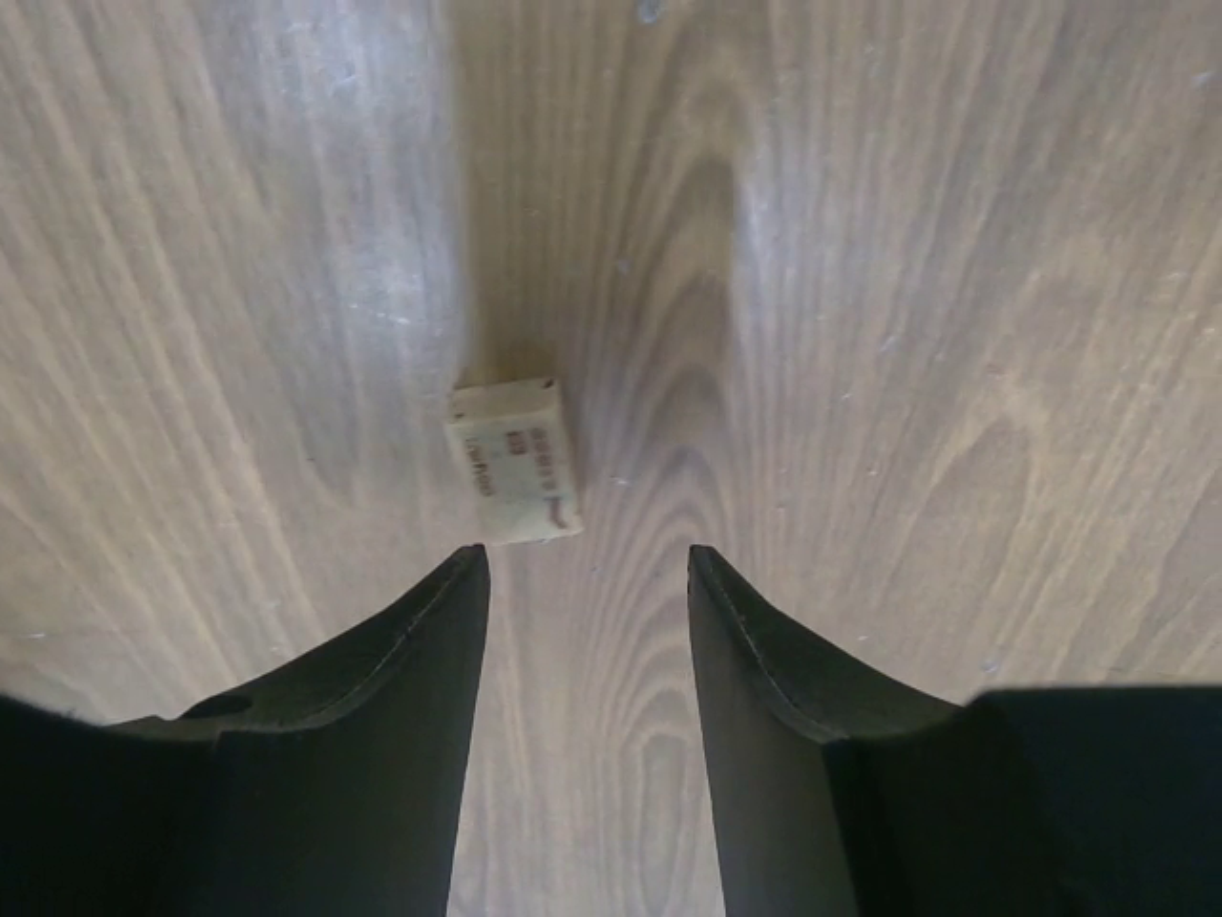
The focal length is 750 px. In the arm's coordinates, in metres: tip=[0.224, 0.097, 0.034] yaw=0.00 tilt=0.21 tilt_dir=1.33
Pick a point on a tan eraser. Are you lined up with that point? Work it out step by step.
Tan eraser: pixel (512, 461)
Spot straight below the gripper: (584, 524)
Gap right in the picture ≈ -0.014 m
Gap up in the picture ≈ 0.017 m
Picture right, in the arm's axes = (cos(yaw), sin(yaw)) = (cos(0.00), sin(0.00)) = (1.000, 0.000)
Picture up, in the arm's axes = (-sin(yaw), cos(yaw)) = (0.000, 1.000)
Move = gap right · picture right + gap up · picture up = -0.014 · (1.000, 0.000) + 0.017 · (0.000, 1.000) = (-0.014, 0.017) m
Target = tip + move = (0.224, 0.097) + (-0.014, 0.017) = (0.210, 0.114) m
Distance to move = √((-0.014)² + 0.017²) = 0.022 m
Lined up (within 0.02 m)? 0.022 ≥ 0.02, so no
